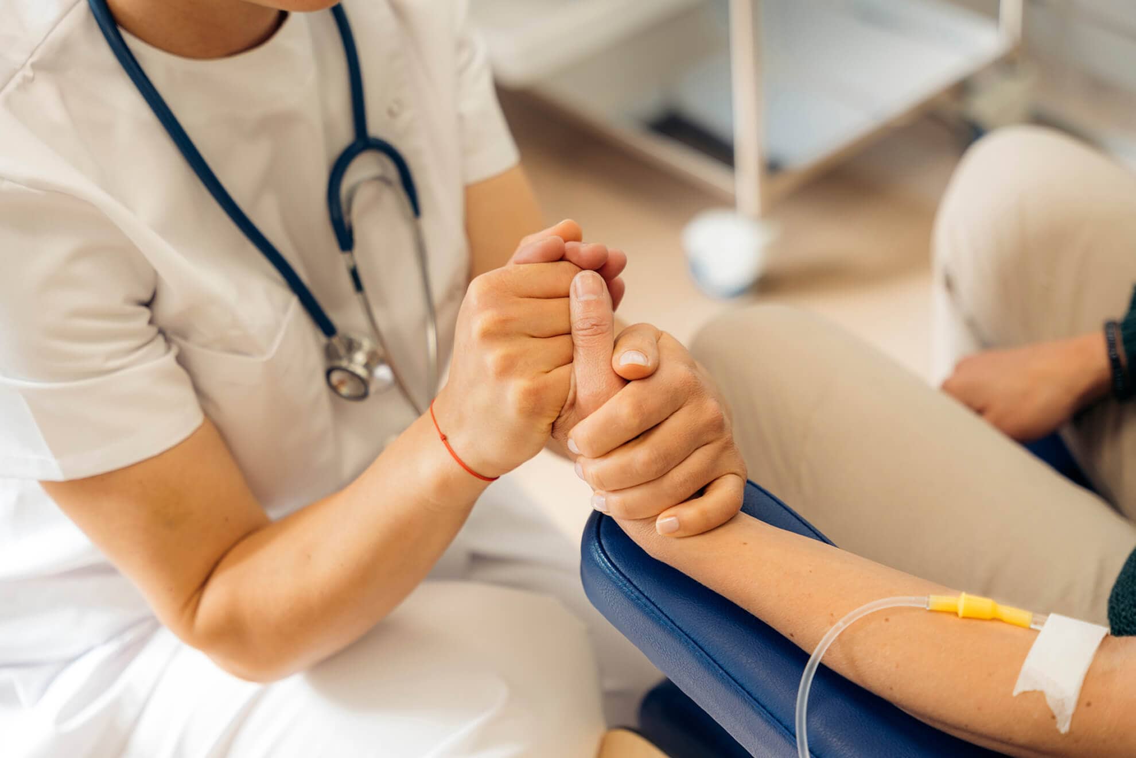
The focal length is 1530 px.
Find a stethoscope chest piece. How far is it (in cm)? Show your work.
Pixel: (357, 367)
Edges: (327, 344), (386, 390)
Span in the image = sqrt((386 - 327)^2 + (390 - 344)^2) = 75 px
True span ≈ 5.2 cm
Depth = focal length * true span / span in the image = 1530 * 5.2 / 75 = 106.1 cm
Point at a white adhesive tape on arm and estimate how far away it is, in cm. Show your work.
Pixel: (1060, 664)
Edges: (1058, 730), (1075, 618)
Span in the image = sqrt((1075 - 1058)^2 + (730 - 618)^2) = 113 px
True span ≈ 5.9 cm
Depth = focal length * true span / span in the image = 1530 * 5.9 / 113 = 79.9 cm
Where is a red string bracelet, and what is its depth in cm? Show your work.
Pixel: (451, 449)
Edges: (430, 401), (483, 481)
Span in the image = sqrt((483 - 430)^2 + (481 - 401)^2) = 96 px
True span ≈ 5.9 cm
Depth = focal length * true span / span in the image = 1530 * 5.9 / 96 = 94.0 cm
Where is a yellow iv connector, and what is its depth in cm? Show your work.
Pixel: (984, 609)
Edges: (927, 599), (1044, 622)
Span in the image = sqrt((1044 - 927)^2 + (622 - 599)^2) = 119 px
True span ≈ 6.4 cm
Depth = focal length * true span / span in the image = 1530 * 6.4 / 119 = 82.3 cm
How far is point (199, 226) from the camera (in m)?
0.99
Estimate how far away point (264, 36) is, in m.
1.01
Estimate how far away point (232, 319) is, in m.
0.98
